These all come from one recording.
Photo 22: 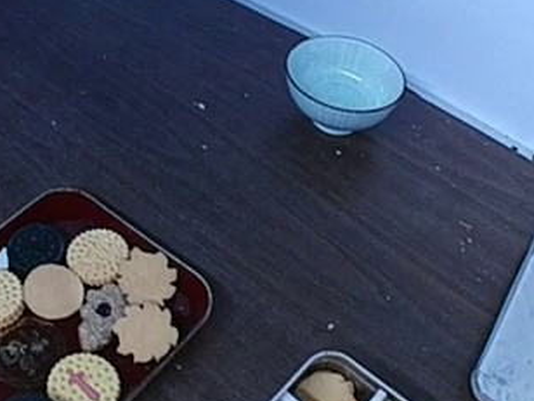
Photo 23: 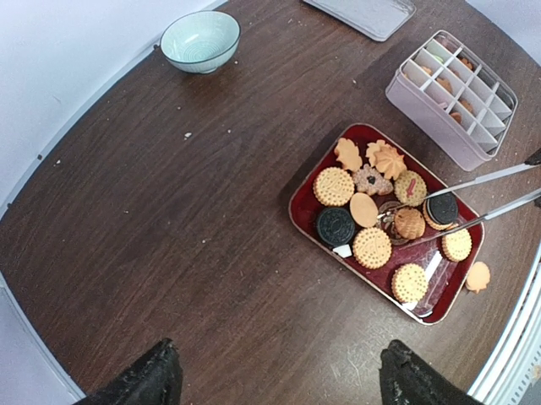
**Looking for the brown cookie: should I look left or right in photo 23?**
right

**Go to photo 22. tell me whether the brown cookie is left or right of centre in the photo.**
left

